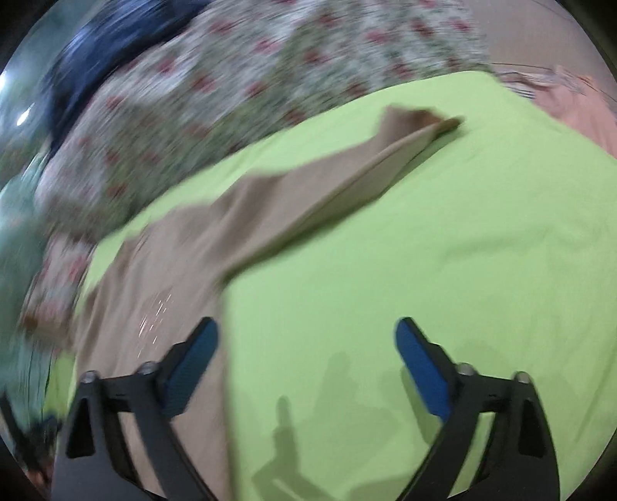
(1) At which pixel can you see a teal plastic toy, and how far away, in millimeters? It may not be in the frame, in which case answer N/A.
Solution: N/A
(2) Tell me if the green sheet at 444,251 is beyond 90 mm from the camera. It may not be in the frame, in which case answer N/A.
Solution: yes
